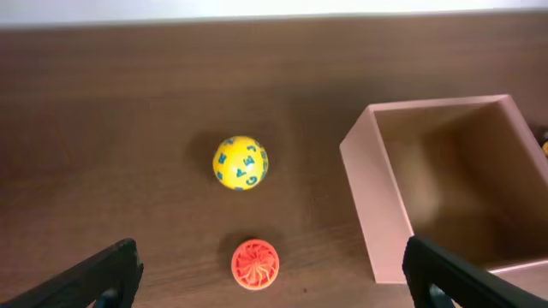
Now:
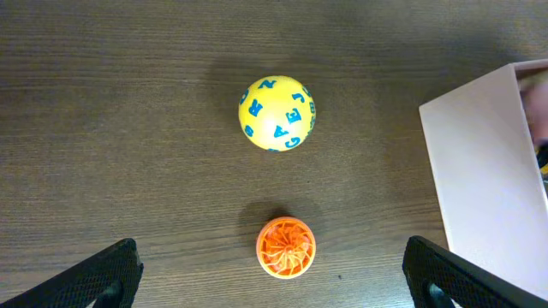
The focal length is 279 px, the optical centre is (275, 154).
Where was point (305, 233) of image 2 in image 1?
[269, 251]
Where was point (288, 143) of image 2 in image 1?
[248, 181]
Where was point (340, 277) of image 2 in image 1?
[305, 290]
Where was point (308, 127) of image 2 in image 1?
[262, 169]
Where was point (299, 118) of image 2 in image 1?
[253, 162]
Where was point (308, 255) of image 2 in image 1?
[273, 268]
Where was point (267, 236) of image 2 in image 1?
[239, 255]
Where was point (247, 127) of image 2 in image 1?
[218, 173]
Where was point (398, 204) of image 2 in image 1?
[346, 225]
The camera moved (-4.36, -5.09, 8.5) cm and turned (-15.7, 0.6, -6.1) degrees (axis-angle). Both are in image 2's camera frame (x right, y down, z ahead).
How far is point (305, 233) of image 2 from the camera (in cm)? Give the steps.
Same point in image 1: (269, 251)
Lens distortion: small
Corrected for the turn = (269, 251) rotated by (15.7, -0.6, 6.1) degrees = (261, 170)
Shift in y = 170 - 233 = -63 px
Pixels from centre = 170 - 154 = 16 px
Depth = (focal length · move down - pixels from centre · move ahead) / shift = (279 · (-5.09) - 16 · 8.5) / (-63) = (-1420.11 - 136) / (-63) = -1556.11 / (-63) = 24.7 cm
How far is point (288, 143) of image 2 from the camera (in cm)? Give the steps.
Same point in image 1: (248, 181)
Lens distortion: small
Corrected for the turn = (248, 181) rotated by (15.7, -0.6, 6.1) degrees = (246, 101)
Shift in x = 246 - 288 = -42 px
Pixels from centre = 246 - 275 = -29 px
Depth = (focal length · move right - pixels from centre · move ahead) / shift = (279 · (-4.36) - (-29) · 8.5) / (-42) = (-1216.44 - (-246.5)) / (-42) = -969.94 / (-42) = 23.1 cm
